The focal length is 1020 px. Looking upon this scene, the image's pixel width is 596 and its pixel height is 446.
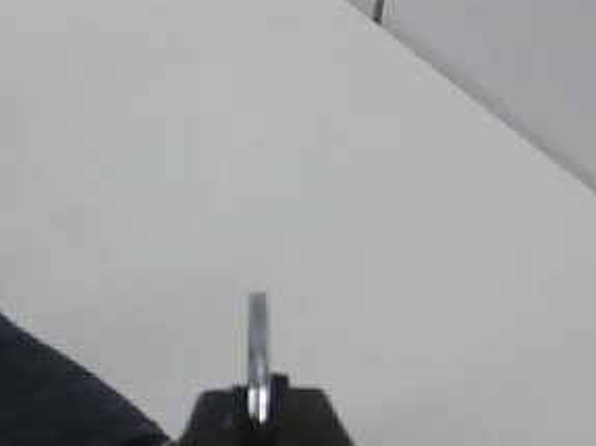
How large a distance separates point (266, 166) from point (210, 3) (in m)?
0.125

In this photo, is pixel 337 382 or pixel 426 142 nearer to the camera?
pixel 337 382

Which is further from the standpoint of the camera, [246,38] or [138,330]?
[246,38]

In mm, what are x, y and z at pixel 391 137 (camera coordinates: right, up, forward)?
(42, 38, 457)

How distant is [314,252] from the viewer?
0.404m

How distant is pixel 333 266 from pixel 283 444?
30.2cm

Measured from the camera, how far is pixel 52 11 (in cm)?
50.7

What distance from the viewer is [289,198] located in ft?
1.395

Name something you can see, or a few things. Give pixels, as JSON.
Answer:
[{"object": "ring", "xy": [256, 332]}]

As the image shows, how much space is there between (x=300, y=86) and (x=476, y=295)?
142mm

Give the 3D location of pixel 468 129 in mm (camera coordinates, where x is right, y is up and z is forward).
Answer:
(77, 42, 464)

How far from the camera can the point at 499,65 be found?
1.515ft

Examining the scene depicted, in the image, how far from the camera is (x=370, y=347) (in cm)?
37.3

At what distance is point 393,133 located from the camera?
18.03 inches

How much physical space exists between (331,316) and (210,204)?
7.5cm

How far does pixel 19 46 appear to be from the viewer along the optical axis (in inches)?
19.11

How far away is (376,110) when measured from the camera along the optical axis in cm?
46.9
